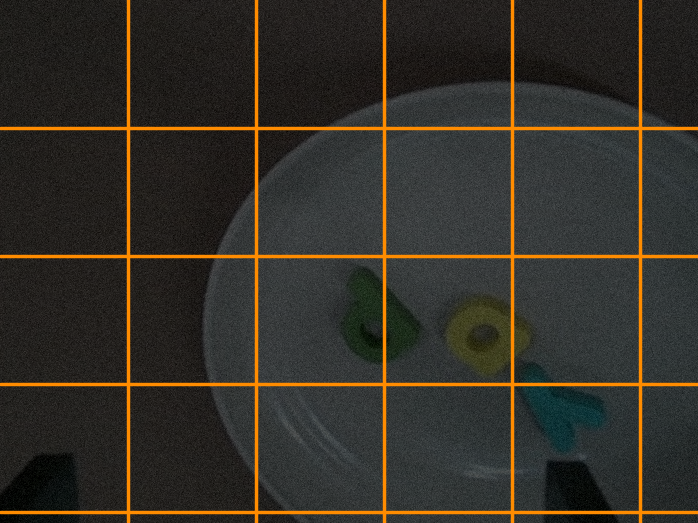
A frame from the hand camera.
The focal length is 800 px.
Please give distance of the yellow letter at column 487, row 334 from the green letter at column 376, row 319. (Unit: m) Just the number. 0.04
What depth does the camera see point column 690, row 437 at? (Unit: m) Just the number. 0.28
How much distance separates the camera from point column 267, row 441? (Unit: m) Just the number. 0.30
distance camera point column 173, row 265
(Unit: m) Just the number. 0.30
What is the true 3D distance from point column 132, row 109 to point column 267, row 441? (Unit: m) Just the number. 0.13
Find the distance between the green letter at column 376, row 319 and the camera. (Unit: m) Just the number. 0.28
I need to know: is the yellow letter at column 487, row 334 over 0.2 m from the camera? Yes.
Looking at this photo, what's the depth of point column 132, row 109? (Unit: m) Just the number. 0.27
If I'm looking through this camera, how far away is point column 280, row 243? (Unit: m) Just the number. 0.27
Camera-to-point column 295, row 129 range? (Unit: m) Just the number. 0.27
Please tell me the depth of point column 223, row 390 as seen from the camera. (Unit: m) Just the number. 0.29
